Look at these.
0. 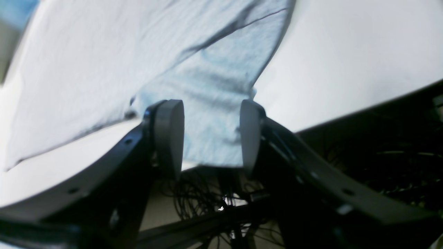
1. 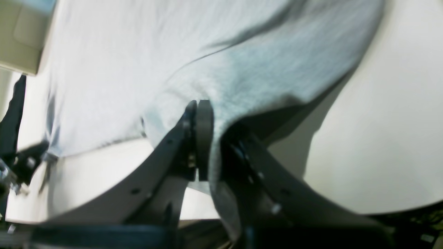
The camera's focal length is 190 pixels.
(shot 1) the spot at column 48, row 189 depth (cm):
38.7
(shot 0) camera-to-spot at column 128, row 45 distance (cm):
32.2
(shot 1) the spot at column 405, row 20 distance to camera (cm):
11.0
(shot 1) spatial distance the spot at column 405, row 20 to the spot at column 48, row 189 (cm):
57.6
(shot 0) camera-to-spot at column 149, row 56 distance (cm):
29.6
